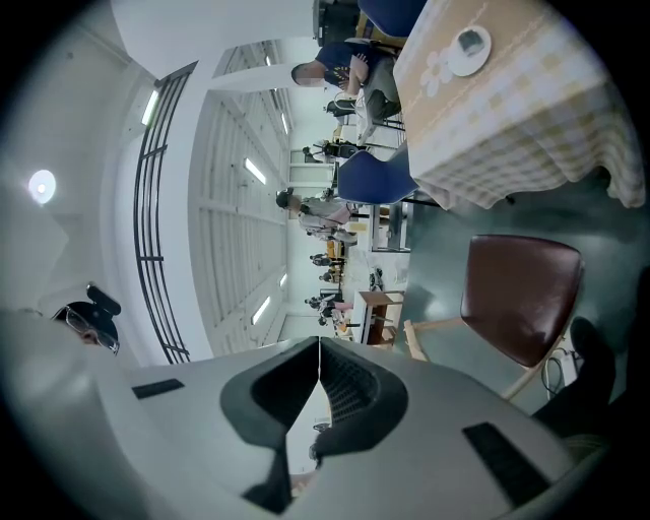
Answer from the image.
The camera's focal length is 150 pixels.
Q: At what distance from the camera does point x=287, y=267 appear? (Unit: m)
A: Along the camera's viewing axis, point x=287, y=267 is 5.65 m out.
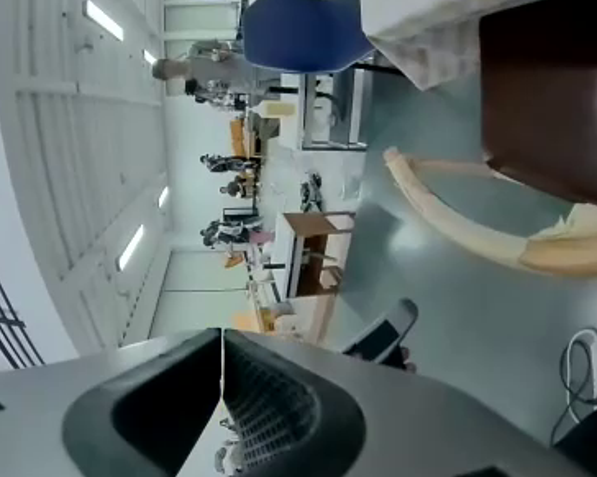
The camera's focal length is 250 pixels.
Q: At what distance from the camera does point x=181, y=276 appear? (Unit: m)
A: Along the camera's viewing axis, point x=181, y=276 is 5.28 m out.
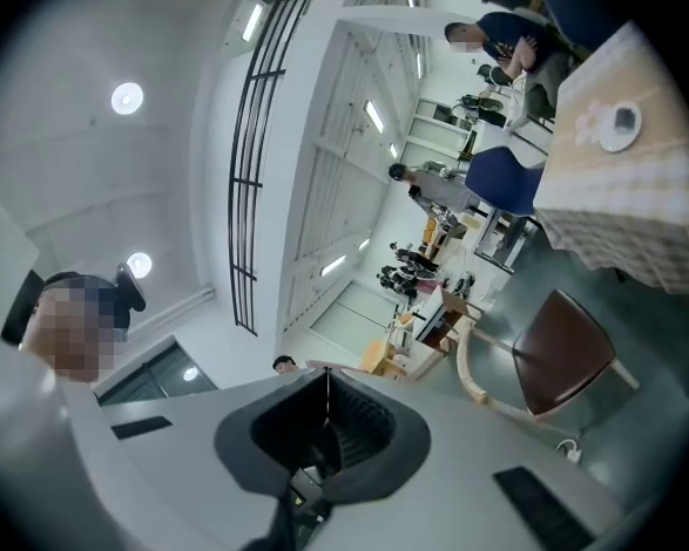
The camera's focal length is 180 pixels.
Q: At what distance from the camera does point x=309, y=325 appear? (Unit: m)
A: Along the camera's viewing axis, point x=309, y=325 is 4.47 m out.
